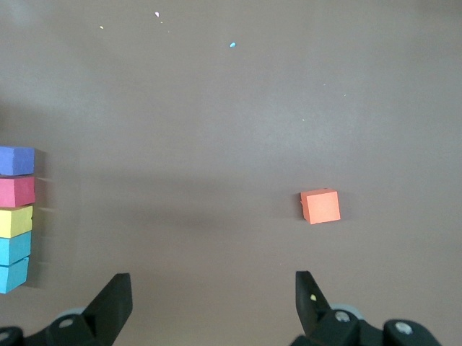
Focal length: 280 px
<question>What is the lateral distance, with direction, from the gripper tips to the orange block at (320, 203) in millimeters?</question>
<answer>right by 190</answer>
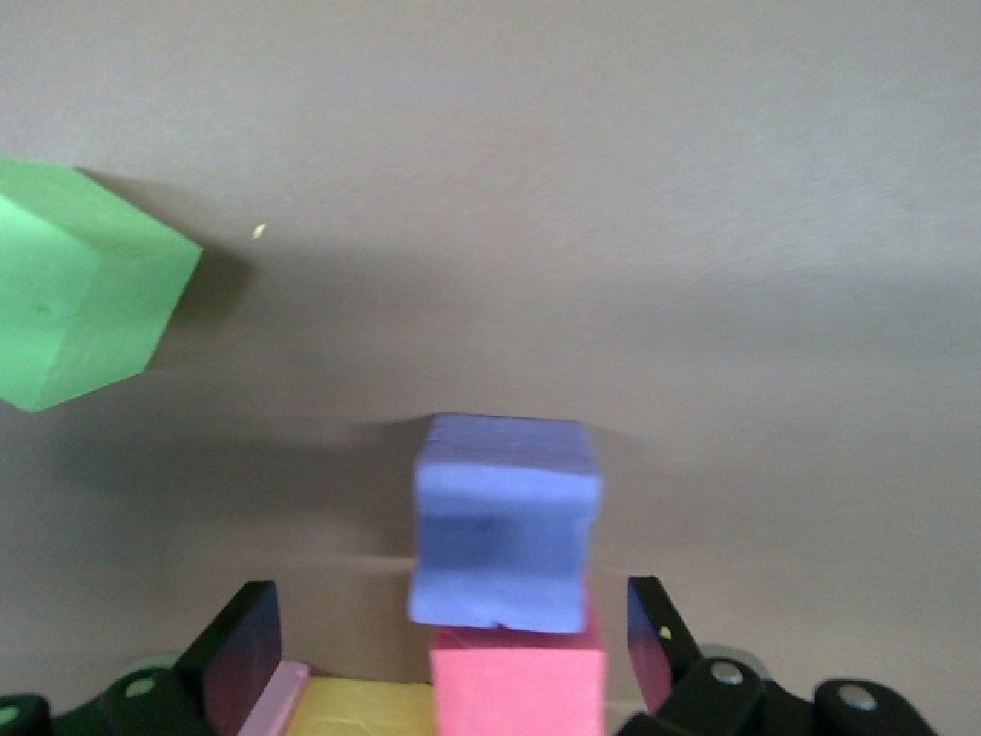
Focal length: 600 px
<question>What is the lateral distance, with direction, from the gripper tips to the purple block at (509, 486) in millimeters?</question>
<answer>right by 16</answer>
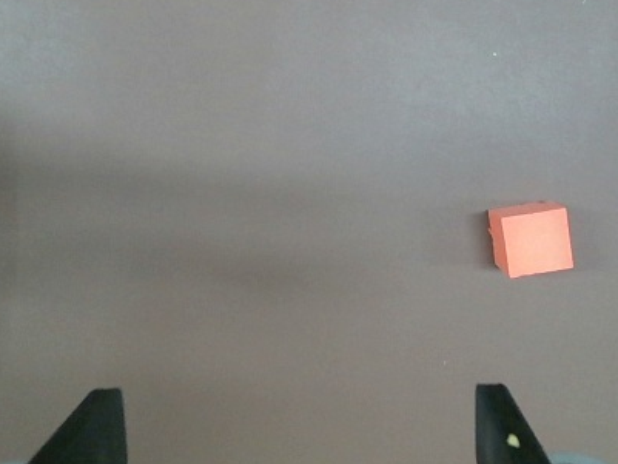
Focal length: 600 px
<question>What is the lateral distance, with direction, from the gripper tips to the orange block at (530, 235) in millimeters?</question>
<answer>right by 192</answer>
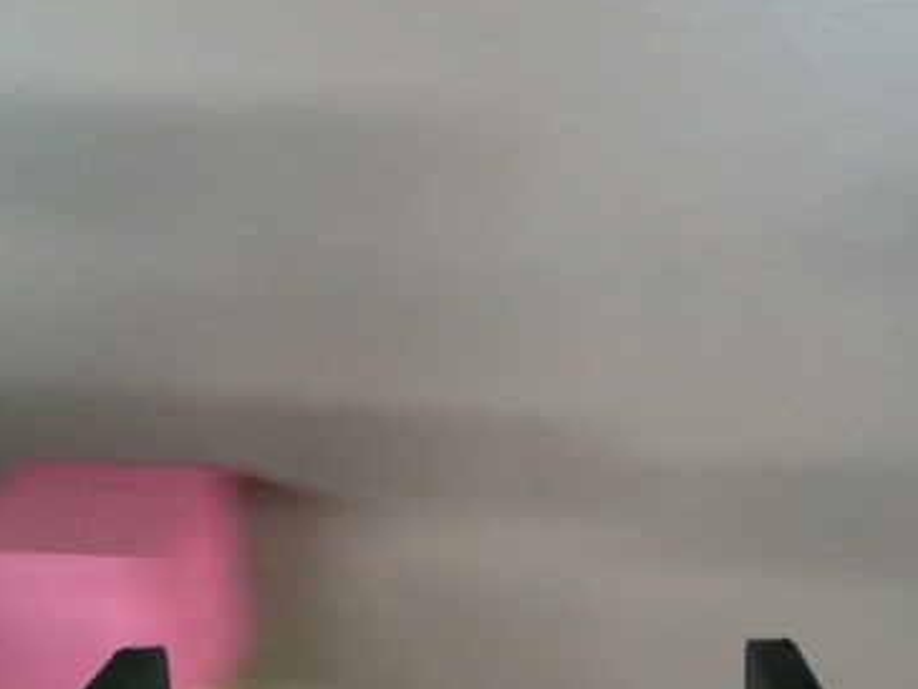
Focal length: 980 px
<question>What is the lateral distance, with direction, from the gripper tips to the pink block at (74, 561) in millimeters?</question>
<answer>left by 94</answer>
